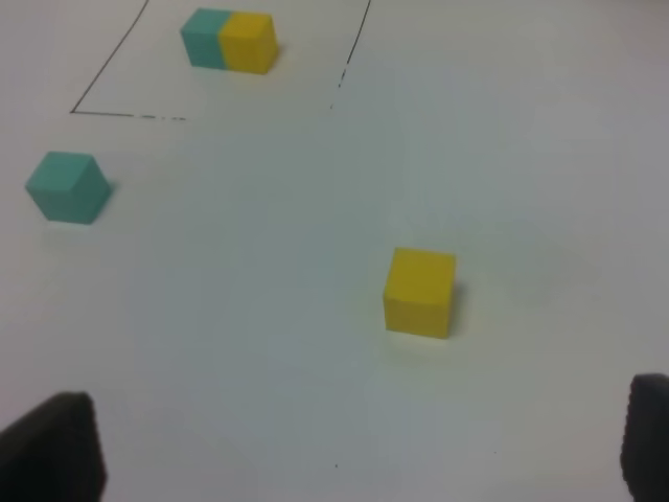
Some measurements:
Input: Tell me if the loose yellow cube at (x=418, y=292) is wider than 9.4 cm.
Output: no
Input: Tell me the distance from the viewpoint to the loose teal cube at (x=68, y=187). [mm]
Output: Depth: 472 mm.
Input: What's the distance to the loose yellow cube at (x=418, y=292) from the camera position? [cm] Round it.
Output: 39 cm, roughly.
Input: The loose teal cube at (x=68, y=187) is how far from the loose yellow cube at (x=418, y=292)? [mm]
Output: About 271 mm, straight-line.
